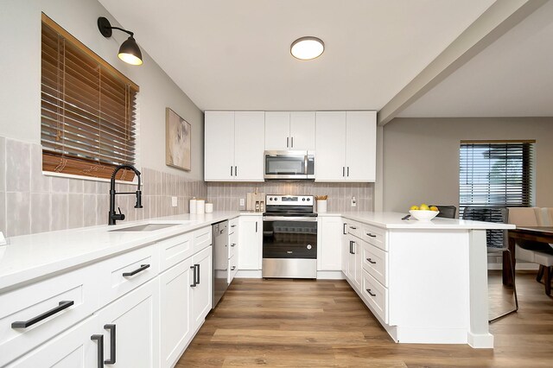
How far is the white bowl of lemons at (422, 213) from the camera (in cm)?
211.7
